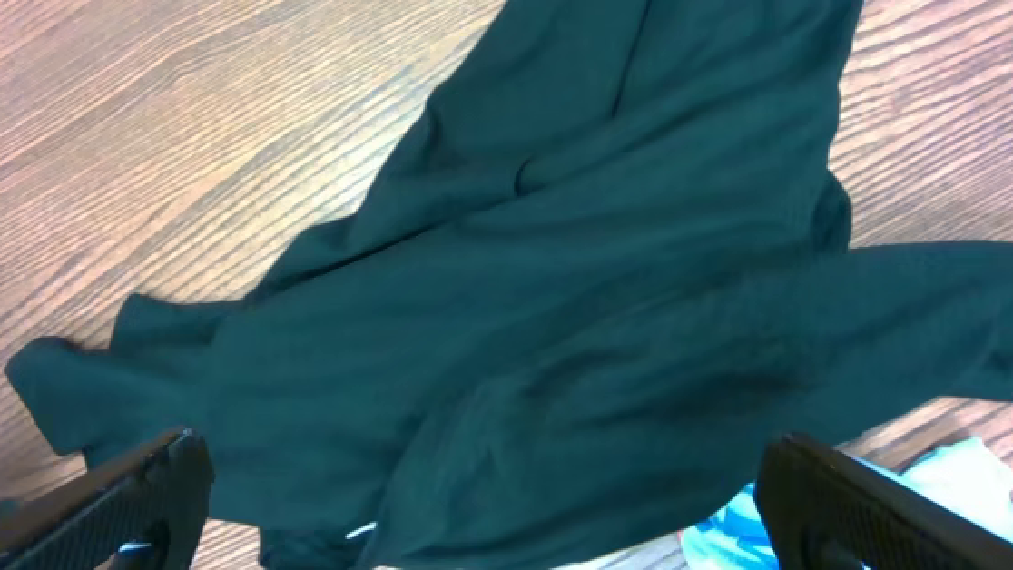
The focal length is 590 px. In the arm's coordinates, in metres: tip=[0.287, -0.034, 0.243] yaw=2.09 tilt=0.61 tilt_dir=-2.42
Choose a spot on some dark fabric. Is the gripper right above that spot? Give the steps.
Dark fabric: pixel (507, 373)
Where the gripper would land: (544, 377)
Gap right in the image ≈ -0.021 m
Gap up in the image ≈ 0.002 m
Image right, in the arm's axes = (cos(yaw), sin(yaw)) = (cos(2.09), sin(2.09)) = (-0.496, 0.868)
Image up, in the arm's axes = (-sin(yaw), cos(yaw)) = (-0.868, -0.496)
Move = gap right × image right + gap up × image up = -0.021 × (-0.496, 0.868) + 0.002 × (-0.868, -0.496) = (0.009, -0.019) m
Goal = tip + move = (0.287, -0.034) + (0.009, -0.019) = (0.296, -0.053) m
Distance to move = √(0.009² + (-0.019)²) = 0.021 m
Lined up (within 0.02 m)? 0.021 ≥ 0.02, so no
